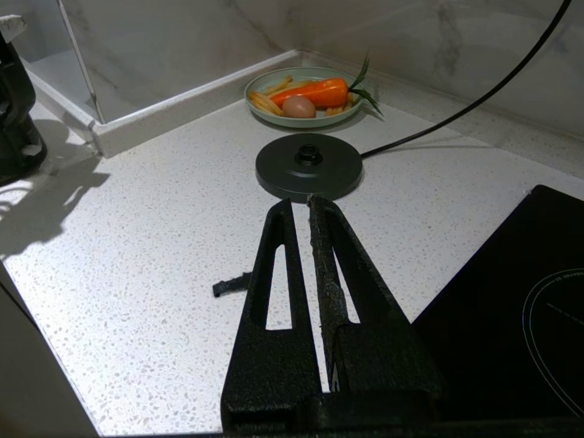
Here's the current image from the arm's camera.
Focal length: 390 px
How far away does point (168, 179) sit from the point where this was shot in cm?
52 centimetres.
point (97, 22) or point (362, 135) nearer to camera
Point (97, 22).
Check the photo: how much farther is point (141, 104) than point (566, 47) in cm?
10 centimetres.
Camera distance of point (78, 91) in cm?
54 centimetres.
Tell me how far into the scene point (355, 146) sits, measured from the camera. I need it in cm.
57 centimetres.
